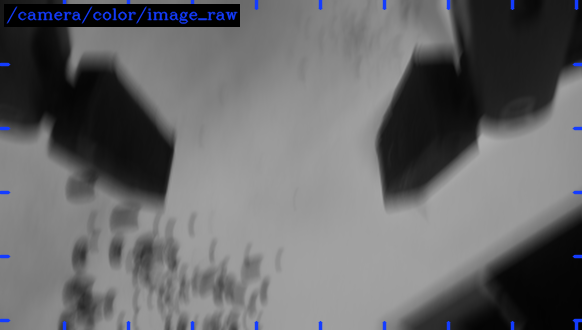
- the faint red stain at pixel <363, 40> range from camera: 161 mm
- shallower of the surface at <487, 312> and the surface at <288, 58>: the surface at <288, 58>
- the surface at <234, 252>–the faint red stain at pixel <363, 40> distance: 180 mm
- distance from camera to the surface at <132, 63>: 142 mm
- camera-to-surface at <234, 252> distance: 240 mm
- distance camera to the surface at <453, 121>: 74 mm
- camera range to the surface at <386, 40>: 163 mm
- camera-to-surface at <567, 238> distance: 1395 mm
